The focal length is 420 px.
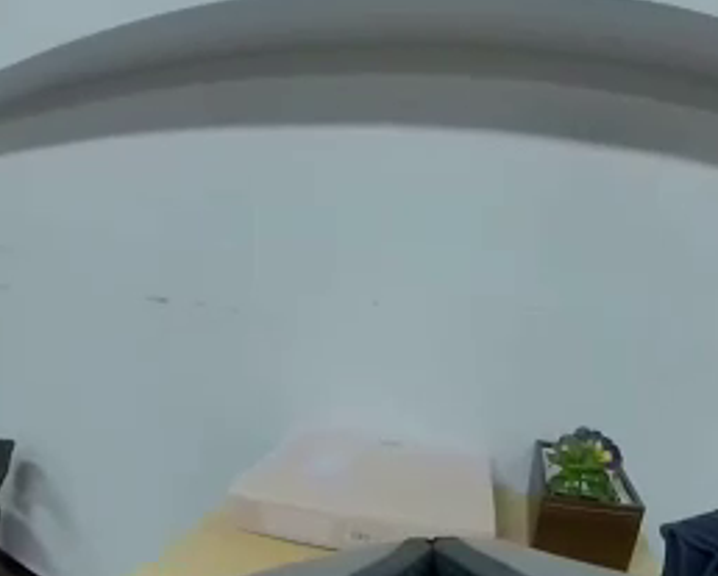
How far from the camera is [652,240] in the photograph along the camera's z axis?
0.543 metres

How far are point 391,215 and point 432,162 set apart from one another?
0.353 feet

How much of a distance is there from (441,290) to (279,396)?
34.1 cm

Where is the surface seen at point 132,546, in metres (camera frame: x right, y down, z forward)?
(-0.574, 0.606, 0.868)

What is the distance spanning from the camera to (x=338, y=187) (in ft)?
2.319

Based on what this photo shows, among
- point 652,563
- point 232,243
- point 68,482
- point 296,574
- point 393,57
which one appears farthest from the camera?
point 68,482

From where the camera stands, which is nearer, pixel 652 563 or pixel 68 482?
pixel 652 563

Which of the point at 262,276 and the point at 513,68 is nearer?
the point at 513,68

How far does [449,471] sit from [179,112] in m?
0.834

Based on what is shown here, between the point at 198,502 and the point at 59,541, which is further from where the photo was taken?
the point at 59,541

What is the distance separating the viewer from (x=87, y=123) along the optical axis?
3.000ft

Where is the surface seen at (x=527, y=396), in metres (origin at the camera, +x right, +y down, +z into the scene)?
(0.259, 0.167, 0.598)

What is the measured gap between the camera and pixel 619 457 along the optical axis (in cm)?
40.2

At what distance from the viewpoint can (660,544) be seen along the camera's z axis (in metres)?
0.508

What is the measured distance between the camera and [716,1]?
0.384m

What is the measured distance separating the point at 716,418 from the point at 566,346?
282 mm

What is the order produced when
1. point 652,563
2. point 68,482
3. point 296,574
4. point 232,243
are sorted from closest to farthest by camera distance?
point 296,574 → point 652,563 → point 232,243 → point 68,482

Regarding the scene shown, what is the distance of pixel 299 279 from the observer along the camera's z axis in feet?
2.379

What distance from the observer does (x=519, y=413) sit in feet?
1.973

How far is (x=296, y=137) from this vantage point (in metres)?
0.735

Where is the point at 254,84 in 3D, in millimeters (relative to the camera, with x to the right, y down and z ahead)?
(-201, -382, 767)

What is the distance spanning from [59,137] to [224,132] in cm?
52.4

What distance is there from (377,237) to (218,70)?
48.0 centimetres
